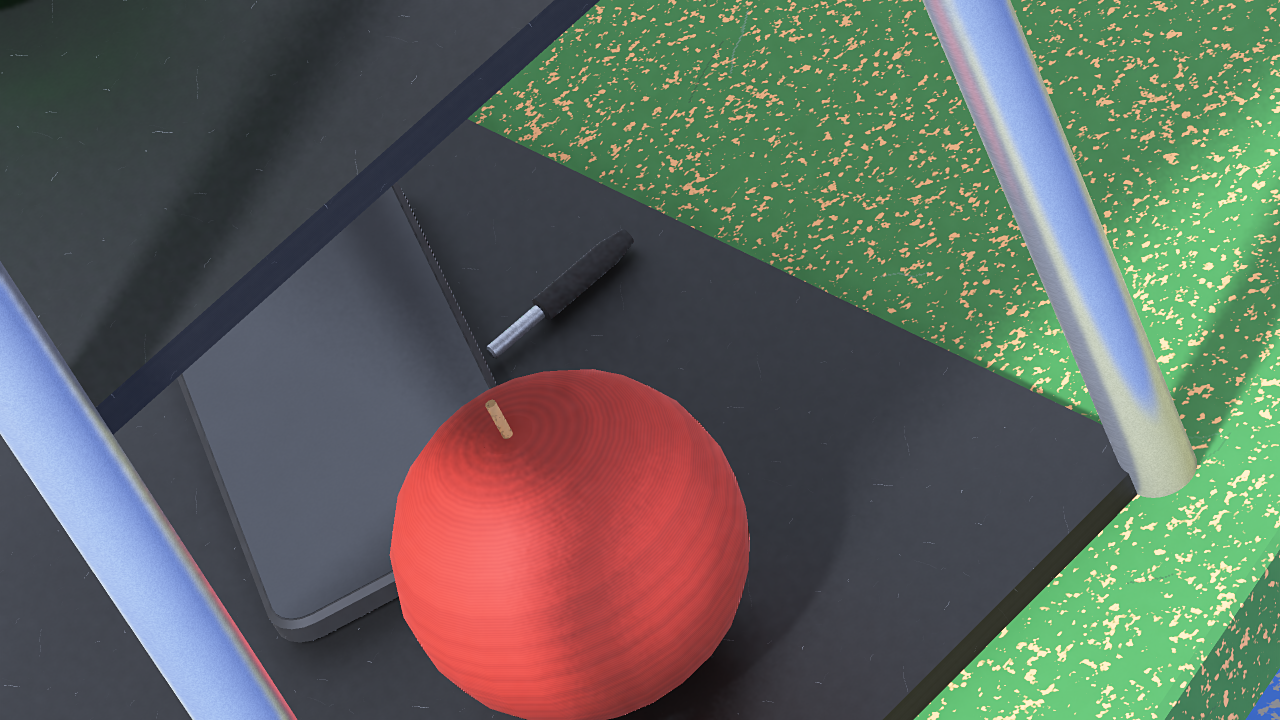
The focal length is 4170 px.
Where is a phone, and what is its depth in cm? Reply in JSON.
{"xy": [333, 414], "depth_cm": 106.9}
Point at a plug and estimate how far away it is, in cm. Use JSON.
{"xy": [565, 288], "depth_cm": 107.4}
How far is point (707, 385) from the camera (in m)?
1.036
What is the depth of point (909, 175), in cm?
107.7
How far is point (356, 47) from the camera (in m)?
0.816
